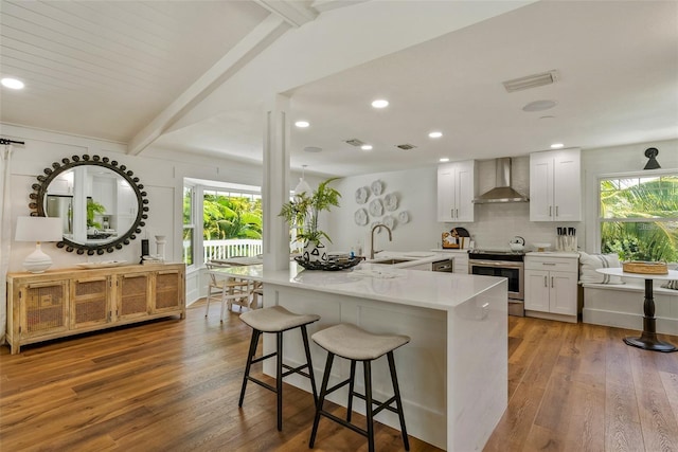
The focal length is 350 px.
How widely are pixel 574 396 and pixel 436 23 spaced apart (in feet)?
8.85

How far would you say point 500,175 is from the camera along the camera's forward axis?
17.8ft

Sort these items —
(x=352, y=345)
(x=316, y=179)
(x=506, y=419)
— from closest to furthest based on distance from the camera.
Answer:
(x=352, y=345), (x=506, y=419), (x=316, y=179)

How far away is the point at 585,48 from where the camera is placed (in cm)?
212

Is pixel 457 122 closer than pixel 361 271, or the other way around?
pixel 361 271

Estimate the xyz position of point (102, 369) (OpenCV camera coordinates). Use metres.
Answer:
(-2.04, 1.24, 2.98)

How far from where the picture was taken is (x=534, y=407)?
237 centimetres

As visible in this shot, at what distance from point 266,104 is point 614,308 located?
467cm

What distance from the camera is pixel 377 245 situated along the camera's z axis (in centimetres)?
701

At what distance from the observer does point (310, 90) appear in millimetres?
2762

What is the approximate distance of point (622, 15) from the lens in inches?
71.3

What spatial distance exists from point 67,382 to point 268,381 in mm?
1590

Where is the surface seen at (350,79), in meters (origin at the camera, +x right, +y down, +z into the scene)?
(0.08, -1.08, 2.55)

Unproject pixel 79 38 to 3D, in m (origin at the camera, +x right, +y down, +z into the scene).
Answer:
(-1.94, -1.40, 2.59)

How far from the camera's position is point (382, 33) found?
84.6 inches

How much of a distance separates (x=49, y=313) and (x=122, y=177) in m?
1.82

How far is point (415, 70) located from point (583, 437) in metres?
2.52

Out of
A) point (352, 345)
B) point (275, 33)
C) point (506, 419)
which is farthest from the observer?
point (275, 33)

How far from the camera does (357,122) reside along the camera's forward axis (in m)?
3.62

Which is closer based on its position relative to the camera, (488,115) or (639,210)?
(488,115)

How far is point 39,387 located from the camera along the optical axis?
2.64m

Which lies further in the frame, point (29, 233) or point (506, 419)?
point (29, 233)

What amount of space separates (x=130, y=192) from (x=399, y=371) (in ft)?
13.8
